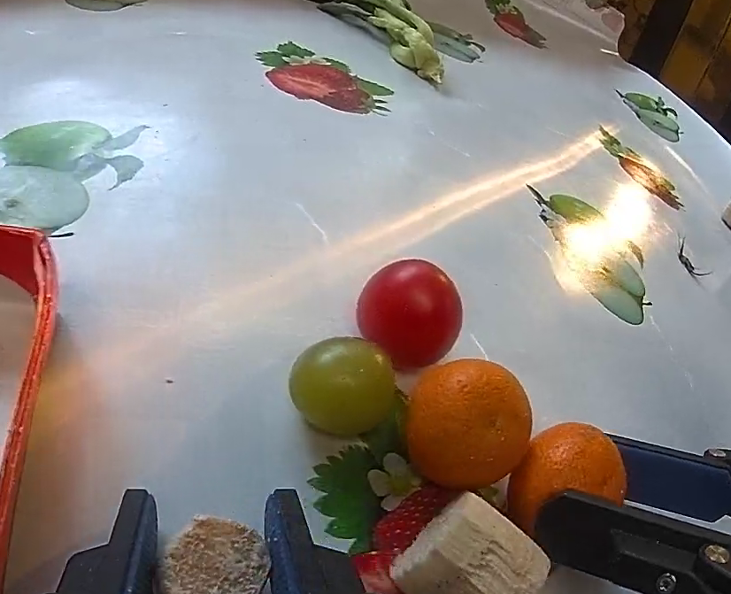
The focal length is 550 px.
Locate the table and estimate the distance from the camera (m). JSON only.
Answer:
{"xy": [201, 158], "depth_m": 0.214}

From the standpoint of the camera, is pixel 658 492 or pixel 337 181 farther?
pixel 337 181

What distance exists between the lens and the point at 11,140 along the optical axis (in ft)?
0.63

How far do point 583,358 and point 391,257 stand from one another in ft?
0.29

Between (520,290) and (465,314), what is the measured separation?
0.04 metres

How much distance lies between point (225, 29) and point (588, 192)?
24.9cm

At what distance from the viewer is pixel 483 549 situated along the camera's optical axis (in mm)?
115

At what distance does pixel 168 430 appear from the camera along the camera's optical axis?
0.13 m

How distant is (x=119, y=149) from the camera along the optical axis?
0.668ft

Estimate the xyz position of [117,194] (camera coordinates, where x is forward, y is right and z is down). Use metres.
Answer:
(0.185, -0.090, -0.040)

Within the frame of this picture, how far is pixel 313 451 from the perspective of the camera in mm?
142

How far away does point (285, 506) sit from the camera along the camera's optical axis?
11.3 cm

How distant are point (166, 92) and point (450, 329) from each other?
18.3 cm

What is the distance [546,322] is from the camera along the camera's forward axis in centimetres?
21.5

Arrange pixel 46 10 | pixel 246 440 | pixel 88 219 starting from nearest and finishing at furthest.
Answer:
pixel 246 440
pixel 88 219
pixel 46 10

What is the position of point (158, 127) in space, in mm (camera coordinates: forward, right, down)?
(221, -87, -77)

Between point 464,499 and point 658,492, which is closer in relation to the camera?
point 464,499

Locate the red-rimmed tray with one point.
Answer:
[24, 405]

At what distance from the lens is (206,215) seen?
191 mm
